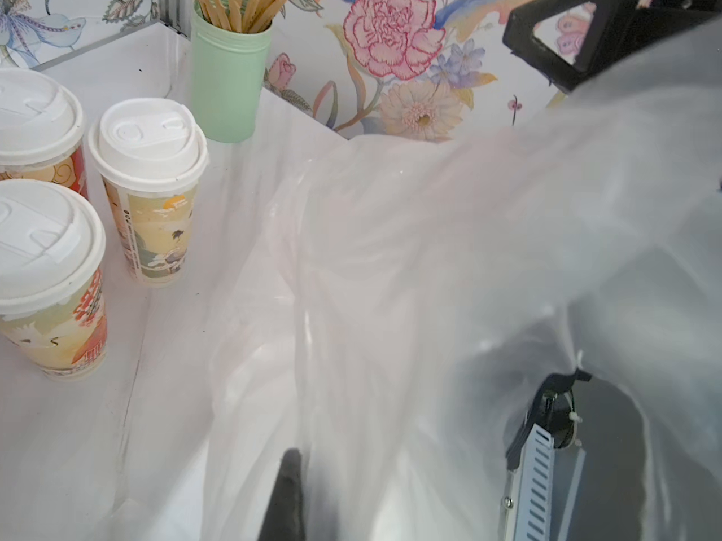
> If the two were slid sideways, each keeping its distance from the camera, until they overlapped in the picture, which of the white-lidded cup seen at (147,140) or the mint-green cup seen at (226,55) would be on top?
the white-lidded cup
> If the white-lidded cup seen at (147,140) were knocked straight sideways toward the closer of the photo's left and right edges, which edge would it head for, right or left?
left
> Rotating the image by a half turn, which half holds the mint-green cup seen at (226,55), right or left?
right
